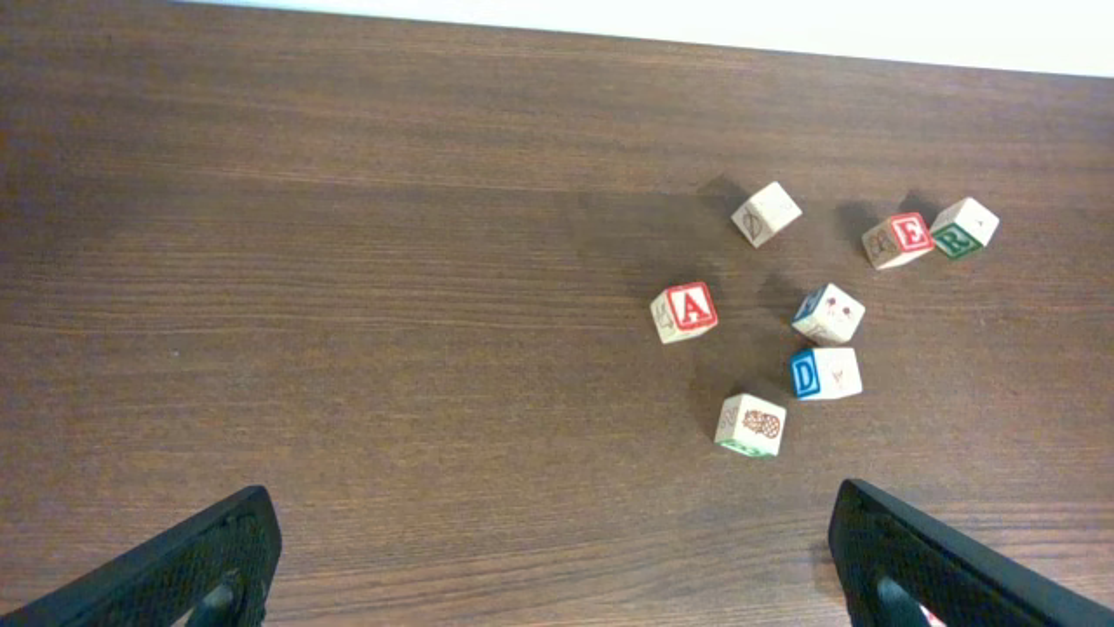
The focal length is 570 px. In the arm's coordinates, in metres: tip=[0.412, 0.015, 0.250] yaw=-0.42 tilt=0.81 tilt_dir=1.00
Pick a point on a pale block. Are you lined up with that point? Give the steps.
Pale block: pixel (752, 418)
Spot straight below the gripper: (488, 515)
Gap right in the image ≈ 0.160 m
Gap up in the image ≈ 0.058 m
Image right, in the arm's axes = (cos(yaw), sin(yaw)) = (cos(-0.42), sin(-0.42)) = (0.913, -0.408)
Image up, in the arm's axes = (-sin(yaw), cos(yaw)) = (0.408, 0.913)
Move = gap right × image right + gap up × image up = 0.160 × (0.913, -0.408) + 0.058 × (0.408, 0.913) = (0.170, -0.012) m
Goal = tip + move = (0.412, 0.015) + (0.170, -0.012) = (0.582, 0.003) m
Length of the move = √(0.170² + (-0.012)²) = 0.170 m
Lined up (within 0.02 m)? 0.170 ≥ 0.02, so no
